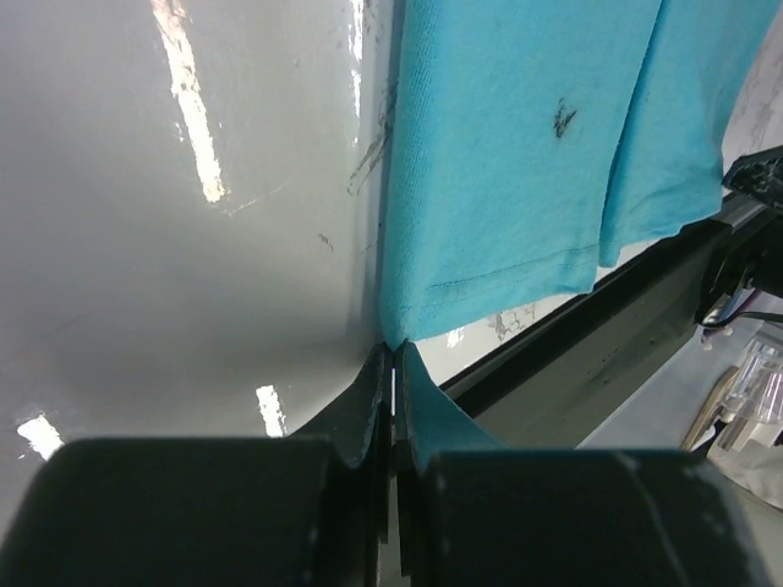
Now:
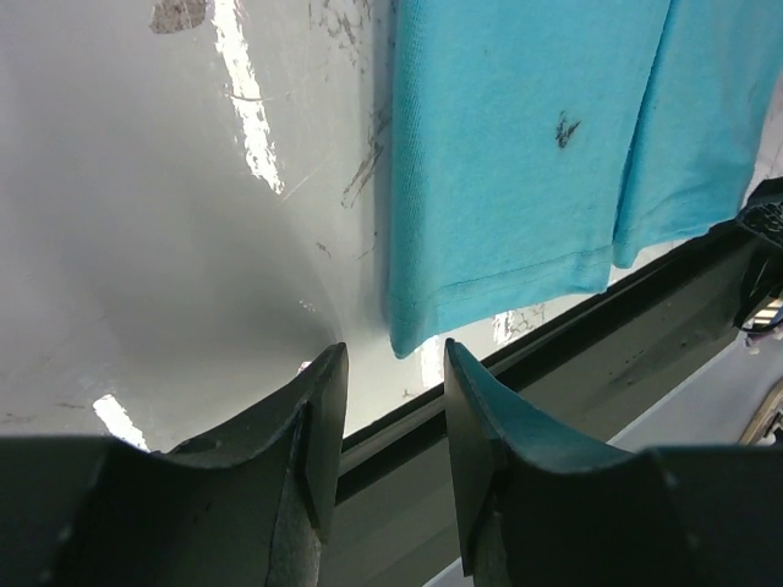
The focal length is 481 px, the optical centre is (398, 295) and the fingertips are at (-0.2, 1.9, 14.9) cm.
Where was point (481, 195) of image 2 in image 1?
[480, 185]
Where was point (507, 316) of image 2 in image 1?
[501, 315]
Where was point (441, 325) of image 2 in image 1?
[431, 329]
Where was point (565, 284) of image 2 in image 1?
[553, 283]
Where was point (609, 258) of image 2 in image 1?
[596, 257]
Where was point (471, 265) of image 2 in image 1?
[466, 264]
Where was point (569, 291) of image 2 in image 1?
[557, 291]
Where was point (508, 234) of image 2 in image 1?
[503, 229]
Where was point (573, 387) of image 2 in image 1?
[555, 387]
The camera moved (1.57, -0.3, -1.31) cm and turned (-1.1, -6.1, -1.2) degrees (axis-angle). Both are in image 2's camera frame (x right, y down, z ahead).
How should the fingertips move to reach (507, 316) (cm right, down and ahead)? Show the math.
Same point in image 1: (501, 315)
Lens distortion: small
Corrected for the turn = (501, 315) rotated by (1.1, 6.1, 1.2) degrees = (556, 309)
Parallax in x = 556 - 507 = 49 px
Pixels from centre = 556 - 398 = 158 px
Depth = (focal length * move right - pixels from centre * move ahead) / parallax = (481 * 1.57 - 158 * (-1.31)) / 49 = (755.17 - (-206.98)) / 49 = 962.15 / 49 = 19.6 cm
Right of the camera = (x - centre x) * depth / focal length = (507 - 398) * 19.6 / 481 = 4.4 cm
Down from the camera = (y - centre y) * depth / focal length = (316 - 295) * 19.6 / 481 = 0.9 cm
From the fingertips = (right, down, depth) - fingertips = (4.4, 0.9, 19.6) - (-0.2, 1.9, 14.9) = (4.6, -1.0, 4.7) cm
Would closing now pinch that exact spot? no
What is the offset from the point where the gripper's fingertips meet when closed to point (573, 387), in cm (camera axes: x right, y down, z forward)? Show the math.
Same point in image 1: (555, 387)
Lens distortion: small
Corrected for the turn = (555, 387) rotated by (1.1, 6.1, 1.2) degrees = (611, 385)
Parallax in x = 611 - 573 = 38 px
Pixels from centre = 611 - 398 = 213 px
Depth = (focal length * move right - pixels from centre * move ahead) / parallax = (481 * 1.57 - 213 * (-1.31)) / 38 = (755.17 - (-279.03)) / 38 = 1034.2 / 38 = 27.2 cm
Right of the camera = (x - centre x) * depth / focal length = (573 - 398) * 27.2 / 481 = 9.9 cm
Down from the camera = (y - centre y) * depth / focal length = (387 - 295) * 27.2 / 481 = 5.2 cm
From the fingertips = (right, down, depth) - fingertips = (9.9, 5.2, 27.2) - (-0.2, 1.9, 14.9) = (10.1, 3.3, 12.3) cm
Would closing now pinch that exact spot? no
